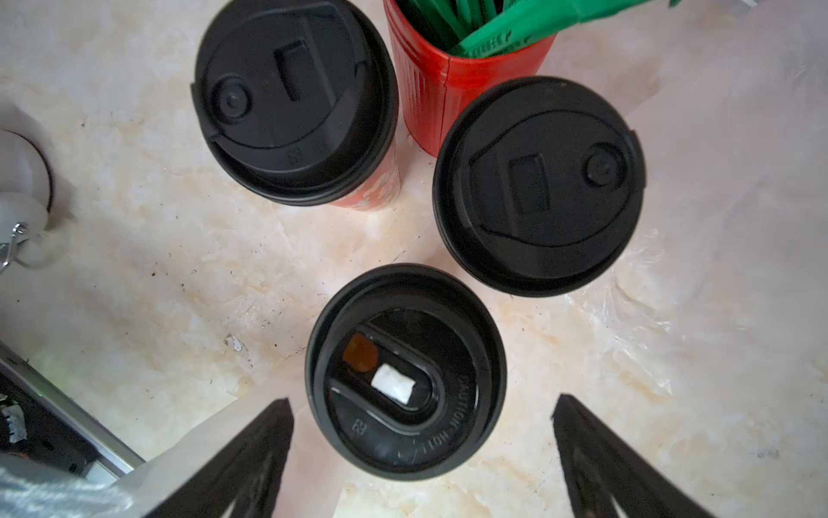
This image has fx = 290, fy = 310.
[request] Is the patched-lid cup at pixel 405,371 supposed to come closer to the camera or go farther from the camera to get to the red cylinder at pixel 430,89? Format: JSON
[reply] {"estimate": "farther"}
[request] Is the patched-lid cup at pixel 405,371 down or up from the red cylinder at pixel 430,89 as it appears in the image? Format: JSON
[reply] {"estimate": "down"}
